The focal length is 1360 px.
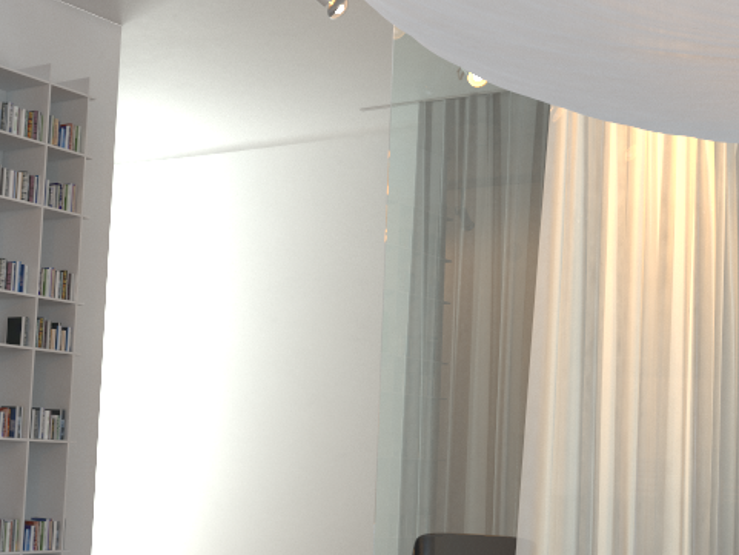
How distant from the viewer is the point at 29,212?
4900 mm

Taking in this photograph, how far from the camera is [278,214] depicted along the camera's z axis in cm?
743

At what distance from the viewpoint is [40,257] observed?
16.8 feet

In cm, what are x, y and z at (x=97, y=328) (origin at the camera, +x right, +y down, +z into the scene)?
(-109, 20, 540)

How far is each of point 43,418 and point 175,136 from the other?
116 inches

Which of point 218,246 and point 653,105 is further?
point 218,246

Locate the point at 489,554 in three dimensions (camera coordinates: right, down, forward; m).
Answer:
(0.25, 0.58, 2.83)

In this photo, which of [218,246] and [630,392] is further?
[218,246]

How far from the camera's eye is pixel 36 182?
4884mm

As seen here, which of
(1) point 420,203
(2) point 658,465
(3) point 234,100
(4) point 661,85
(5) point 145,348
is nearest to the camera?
(4) point 661,85

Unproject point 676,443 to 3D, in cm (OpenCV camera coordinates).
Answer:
(59, 32, 265)

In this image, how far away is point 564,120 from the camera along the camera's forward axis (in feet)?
9.42

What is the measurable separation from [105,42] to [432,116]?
9.22ft

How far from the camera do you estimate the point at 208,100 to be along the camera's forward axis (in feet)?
22.1

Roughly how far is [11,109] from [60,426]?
45.4 inches

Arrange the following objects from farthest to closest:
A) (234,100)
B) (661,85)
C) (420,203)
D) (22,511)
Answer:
1. (234,100)
2. (22,511)
3. (420,203)
4. (661,85)

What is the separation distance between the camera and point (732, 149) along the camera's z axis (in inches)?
105

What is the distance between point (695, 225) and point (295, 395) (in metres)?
4.69

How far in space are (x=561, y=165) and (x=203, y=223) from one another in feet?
16.5

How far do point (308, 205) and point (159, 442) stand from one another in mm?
1625

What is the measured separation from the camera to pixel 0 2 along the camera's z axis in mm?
5052

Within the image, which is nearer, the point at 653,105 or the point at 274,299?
the point at 653,105

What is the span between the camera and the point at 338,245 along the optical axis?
23.6ft
